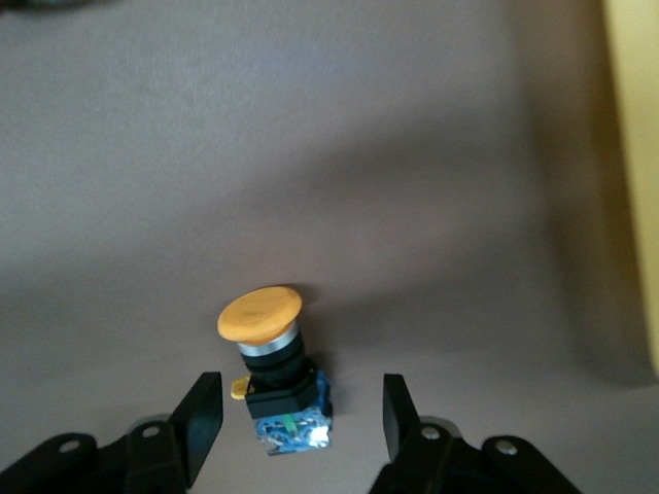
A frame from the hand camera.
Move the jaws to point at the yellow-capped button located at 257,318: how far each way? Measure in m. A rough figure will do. Slide 0.02 metres left and 0.03 metres up.
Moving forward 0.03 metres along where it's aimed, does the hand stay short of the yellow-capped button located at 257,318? No
